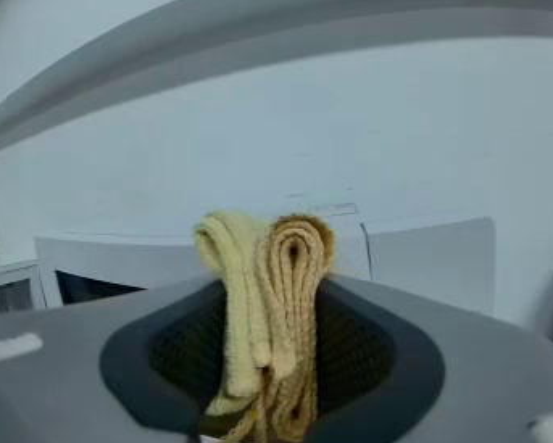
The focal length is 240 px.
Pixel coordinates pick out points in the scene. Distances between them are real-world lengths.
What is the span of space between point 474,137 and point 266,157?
507mm

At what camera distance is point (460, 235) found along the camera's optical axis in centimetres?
12.7

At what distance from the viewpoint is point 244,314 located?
94 mm

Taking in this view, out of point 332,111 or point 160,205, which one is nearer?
point 332,111

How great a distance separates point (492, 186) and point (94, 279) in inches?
28.83

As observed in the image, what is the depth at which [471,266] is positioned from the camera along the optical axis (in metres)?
0.129

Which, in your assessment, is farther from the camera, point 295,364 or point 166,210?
point 166,210

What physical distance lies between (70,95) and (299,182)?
102.9 centimetres

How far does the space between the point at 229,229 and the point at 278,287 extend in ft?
0.096

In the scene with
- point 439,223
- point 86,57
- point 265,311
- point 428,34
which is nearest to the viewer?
point 265,311

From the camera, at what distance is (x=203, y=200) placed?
63.9cm

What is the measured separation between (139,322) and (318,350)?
0.233 feet

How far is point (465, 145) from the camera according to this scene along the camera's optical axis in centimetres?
46.2

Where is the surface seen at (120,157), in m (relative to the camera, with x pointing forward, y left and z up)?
(0.702, 0.516, 0.189)

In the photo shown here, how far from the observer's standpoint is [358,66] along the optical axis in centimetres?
49.0

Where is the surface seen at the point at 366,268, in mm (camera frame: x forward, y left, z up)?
(142, -52, -29)

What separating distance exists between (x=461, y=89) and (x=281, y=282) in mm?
646

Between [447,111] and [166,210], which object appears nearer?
[447,111]

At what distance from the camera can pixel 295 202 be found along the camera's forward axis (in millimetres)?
579

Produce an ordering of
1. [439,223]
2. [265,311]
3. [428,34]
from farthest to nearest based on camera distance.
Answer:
1. [428,34]
2. [439,223]
3. [265,311]

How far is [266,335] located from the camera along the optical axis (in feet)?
0.307

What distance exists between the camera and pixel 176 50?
59.7 centimetres

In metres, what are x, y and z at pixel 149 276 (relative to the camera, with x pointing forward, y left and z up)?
(0.187, 0.100, -0.047)
